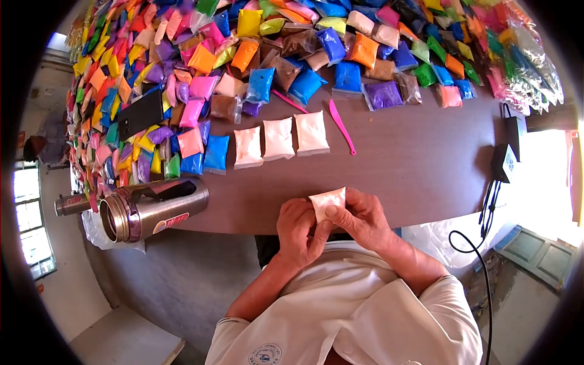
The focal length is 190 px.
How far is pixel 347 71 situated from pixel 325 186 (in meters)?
0.214

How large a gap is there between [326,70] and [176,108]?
0.319 m

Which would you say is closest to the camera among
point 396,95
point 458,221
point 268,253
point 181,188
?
point 181,188

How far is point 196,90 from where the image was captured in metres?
0.299

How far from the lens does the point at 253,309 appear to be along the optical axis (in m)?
0.297

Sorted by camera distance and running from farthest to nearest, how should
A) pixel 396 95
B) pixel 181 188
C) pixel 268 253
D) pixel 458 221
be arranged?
pixel 458 221 → pixel 268 253 → pixel 396 95 → pixel 181 188

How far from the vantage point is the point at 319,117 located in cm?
30.2

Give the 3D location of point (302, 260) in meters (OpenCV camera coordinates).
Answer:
(0.002, 0.130, 0.280)

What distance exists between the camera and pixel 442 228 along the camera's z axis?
1.696ft

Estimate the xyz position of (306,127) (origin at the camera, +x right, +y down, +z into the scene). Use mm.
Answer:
(9, -87, 304)

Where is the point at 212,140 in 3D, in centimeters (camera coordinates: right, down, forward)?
(-16.9, -7.5, 32.1)

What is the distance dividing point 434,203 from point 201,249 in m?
1.331

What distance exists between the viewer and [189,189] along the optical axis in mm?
280

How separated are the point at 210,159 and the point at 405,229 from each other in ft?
1.981

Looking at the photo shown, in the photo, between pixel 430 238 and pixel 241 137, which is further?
pixel 430 238

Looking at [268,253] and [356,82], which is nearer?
[356,82]

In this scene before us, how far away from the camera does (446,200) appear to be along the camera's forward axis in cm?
30.7

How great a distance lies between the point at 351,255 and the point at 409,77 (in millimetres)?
375

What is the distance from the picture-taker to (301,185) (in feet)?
1.078

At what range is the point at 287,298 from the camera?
289mm

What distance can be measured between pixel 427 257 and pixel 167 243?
1.641m

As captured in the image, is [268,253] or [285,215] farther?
[268,253]

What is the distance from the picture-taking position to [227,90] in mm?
308
